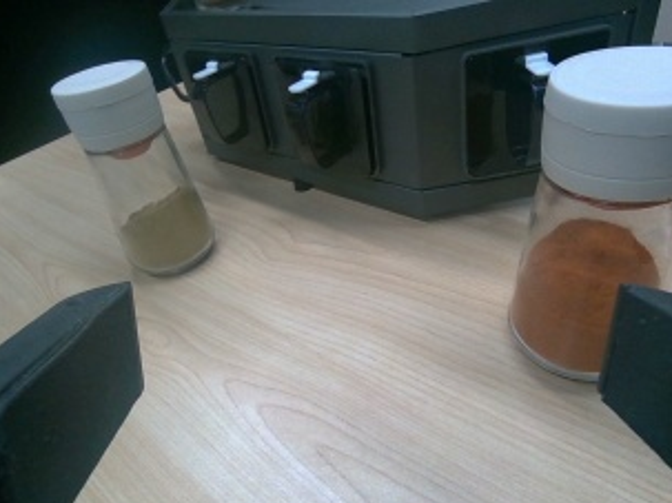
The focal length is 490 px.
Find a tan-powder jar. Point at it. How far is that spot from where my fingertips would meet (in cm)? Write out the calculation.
Where the fingertips would meet: at (363, 295), depth ≈ 11.2 cm
Tan-powder jar: at (138, 167), depth ≈ 32.1 cm
Ahead = object depth - fingertip depth = 32.1 - 11.2 = 20.9 cm
Right of the fingertips ≈ -13.3 cm
Down from the fingertips ≈ -7.3 cm
Total distance = √(ahead² + right² + down²) = √(20.9² + (-13.3)² + (-7.3)²) = 25.8 cm
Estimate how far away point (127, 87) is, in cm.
28.9
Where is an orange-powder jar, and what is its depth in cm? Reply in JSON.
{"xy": [622, 209], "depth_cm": 18.7}
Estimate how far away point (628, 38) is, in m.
0.296
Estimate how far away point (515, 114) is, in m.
0.318
